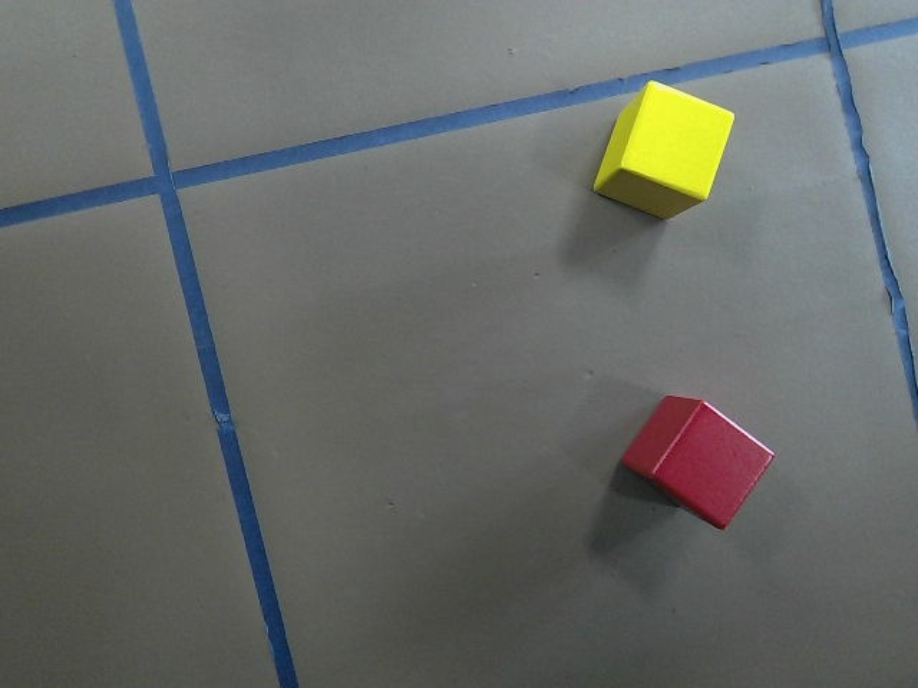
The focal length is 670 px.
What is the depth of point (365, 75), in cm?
37.6
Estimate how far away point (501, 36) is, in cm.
38.3
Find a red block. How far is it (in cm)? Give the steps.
Position in the image: (690, 447)
Edges: (649, 421), (750, 492)
Size in pixels = sqrt((750 - 649)^2 + (492 - 421)^2) = 123 px
Physical size: about 6.4 cm
Depth = focal length * physical size / size in pixels = 670 * 6.4 / 123 = 34.9 cm
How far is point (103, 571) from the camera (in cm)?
36.0
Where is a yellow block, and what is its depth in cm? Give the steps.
Position in the image: (661, 161)
Edges: (643, 209), (686, 94)
Size in pixels = sqrt((686 - 643)^2 + (209 - 94)^2) = 123 px
Physical size: about 6.3 cm
Depth = focal length * physical size / size in pixels = 670 * 6.3 / 123 = 34.3 cm
